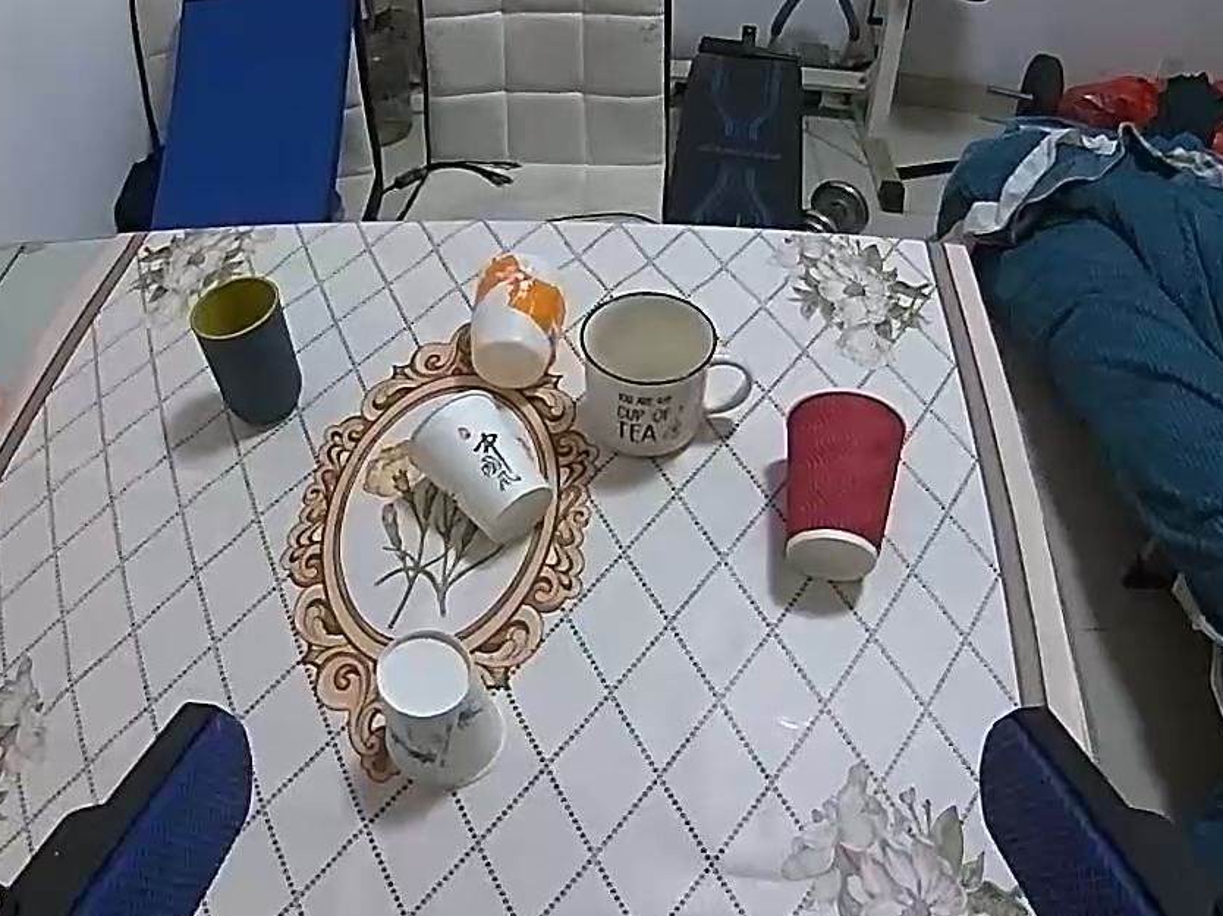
Input: If a level laser beam moves downward across the image from its top, which of the small white cup located at (436,708) or the dark cup located at (248,349) does it cross first?
Output: the dark cup
Input: Camera's view: is rightward or leftward the way to push the orange-and-white cup located at (515,320) so it ends up touching the dark cup located at (248,349)?
Output: leftward
Input: If the picture were reflected across its vertical centre line, is the orange-and-white cup located at (515,320) then to the right or left of the red paper cup located at (836,482)?
Output: right
Input: Ranking the objects by how close they appear to the image's bottom edge, closest first, does the enamel mug rank above the small white cup located at (436,708)?
Output: no
Input: Excluding the object nearer the left edge of the view, which one remains, the enamel mug or the dark cup located at (248,349)?
Output: the enamel mug
Input: Is the horizontal gap from the red paper cup located at (836,482) to the left edge bigger than half the image width?
Output: yes
